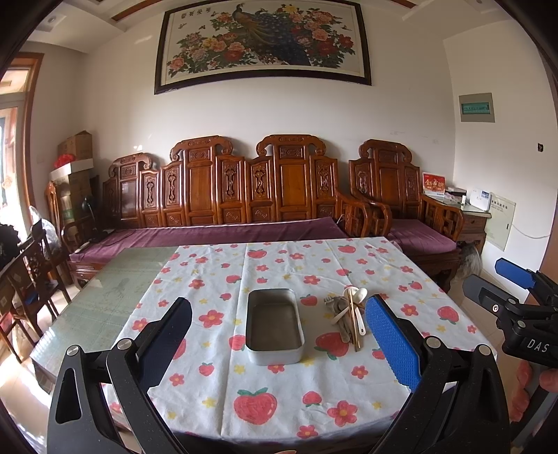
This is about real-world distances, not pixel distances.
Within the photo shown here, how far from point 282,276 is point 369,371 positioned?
1.414 feet

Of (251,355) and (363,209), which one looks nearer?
(251,355)

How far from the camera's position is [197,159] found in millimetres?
1496

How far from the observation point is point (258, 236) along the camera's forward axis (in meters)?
1.31

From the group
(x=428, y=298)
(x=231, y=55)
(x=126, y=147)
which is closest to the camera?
(x=428, y=298)

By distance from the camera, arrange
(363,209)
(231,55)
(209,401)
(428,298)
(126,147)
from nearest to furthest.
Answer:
(209,401)
(428,298)
(363,209)
(231,55)
(126,147)

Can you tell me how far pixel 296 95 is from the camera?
1390 mm

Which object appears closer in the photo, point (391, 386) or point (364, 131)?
point (391, 386)

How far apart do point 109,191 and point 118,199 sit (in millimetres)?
145

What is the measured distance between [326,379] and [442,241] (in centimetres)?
127.2

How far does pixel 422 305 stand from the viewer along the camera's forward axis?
20.59 inches

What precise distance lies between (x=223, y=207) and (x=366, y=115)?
137.6 cm

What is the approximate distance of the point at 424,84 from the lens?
50.85 inches

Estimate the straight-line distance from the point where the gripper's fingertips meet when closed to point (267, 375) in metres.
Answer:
0.35

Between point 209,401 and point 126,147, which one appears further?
point 126,147

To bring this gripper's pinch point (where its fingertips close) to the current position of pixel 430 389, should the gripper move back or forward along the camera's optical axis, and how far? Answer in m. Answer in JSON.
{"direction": "back", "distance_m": 0.090}

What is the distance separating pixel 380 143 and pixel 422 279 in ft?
4.25

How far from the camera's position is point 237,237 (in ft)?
4.33

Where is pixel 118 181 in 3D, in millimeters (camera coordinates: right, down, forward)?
(-1441, -507, 1485)

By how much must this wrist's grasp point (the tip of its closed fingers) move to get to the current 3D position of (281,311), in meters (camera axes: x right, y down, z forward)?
(0.007, 0.165, 0.429)

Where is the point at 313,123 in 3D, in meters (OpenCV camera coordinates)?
(0.267, -0.877, 1.478)

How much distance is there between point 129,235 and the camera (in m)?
1.39

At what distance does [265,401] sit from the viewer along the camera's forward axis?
31.6 centimetres

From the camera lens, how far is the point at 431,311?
1.606ft

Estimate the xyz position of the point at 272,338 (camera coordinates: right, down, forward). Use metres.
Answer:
(-0.014, 0.238, 0.469)

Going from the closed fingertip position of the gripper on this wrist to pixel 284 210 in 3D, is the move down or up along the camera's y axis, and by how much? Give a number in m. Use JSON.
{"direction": "up", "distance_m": 0.233}

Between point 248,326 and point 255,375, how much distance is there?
0.394 feet
